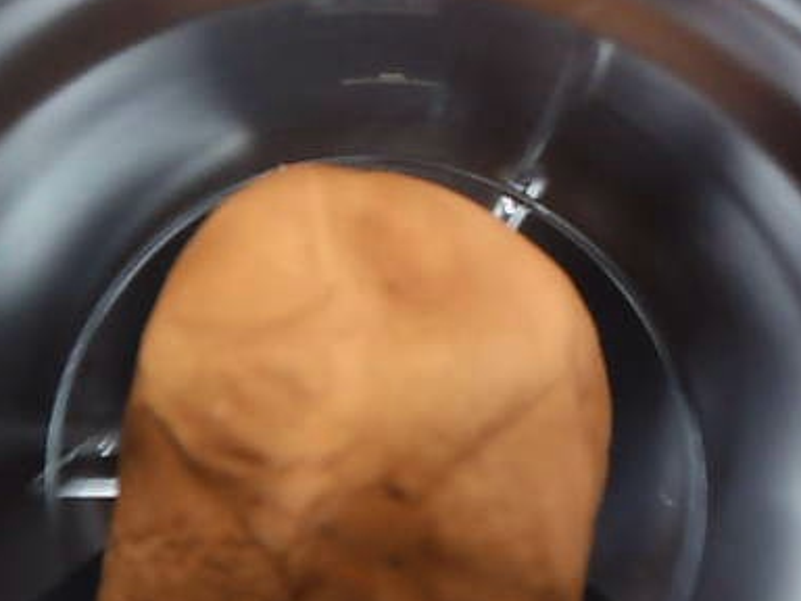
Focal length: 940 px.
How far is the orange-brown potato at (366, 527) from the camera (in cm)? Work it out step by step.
Physical size: about 4.1 cm
Opposite edges: (121, 490), (588, 561)
Size in pixels = sqrt((588 - 121)^2 + (561 - 490)^2) = 472 px
Distance from the camera = focal length * physical size / size in pixels = 940 * 4.1 / 472 = 8.2 cm
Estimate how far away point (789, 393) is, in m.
0.160
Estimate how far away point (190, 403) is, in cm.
8.1
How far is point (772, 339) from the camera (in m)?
0.160
